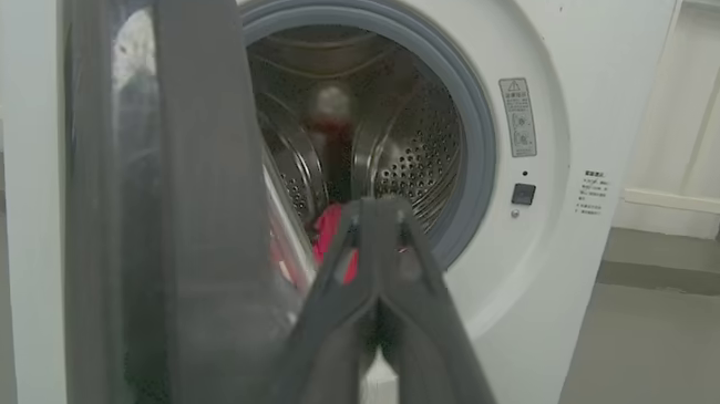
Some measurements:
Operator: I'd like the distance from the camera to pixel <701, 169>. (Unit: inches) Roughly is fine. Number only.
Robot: 61
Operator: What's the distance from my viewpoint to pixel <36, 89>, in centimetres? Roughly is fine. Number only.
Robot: 48
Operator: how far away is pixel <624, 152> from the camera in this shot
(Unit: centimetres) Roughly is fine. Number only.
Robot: 51
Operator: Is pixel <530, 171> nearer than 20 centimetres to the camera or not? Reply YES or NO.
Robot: NO
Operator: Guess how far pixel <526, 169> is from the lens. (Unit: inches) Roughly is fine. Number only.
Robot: 21
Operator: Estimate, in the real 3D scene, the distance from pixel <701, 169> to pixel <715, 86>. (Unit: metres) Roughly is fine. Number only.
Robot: 0.25
